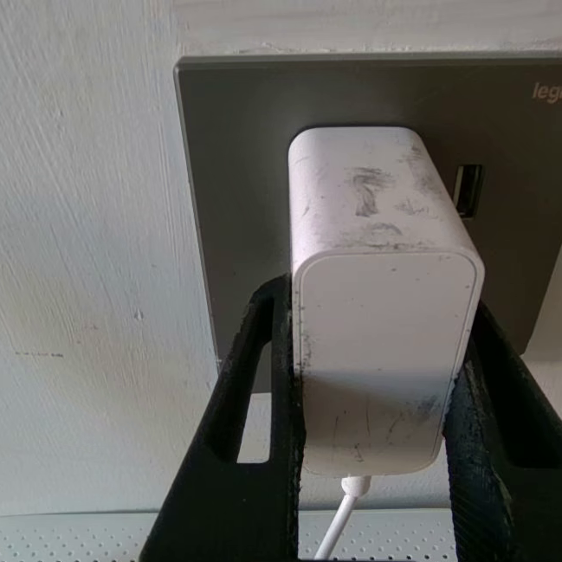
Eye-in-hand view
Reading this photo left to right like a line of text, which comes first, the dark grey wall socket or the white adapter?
the white adapter
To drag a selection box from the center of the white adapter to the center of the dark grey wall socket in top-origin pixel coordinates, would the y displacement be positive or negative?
negative
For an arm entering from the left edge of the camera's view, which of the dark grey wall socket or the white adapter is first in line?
the white adapter
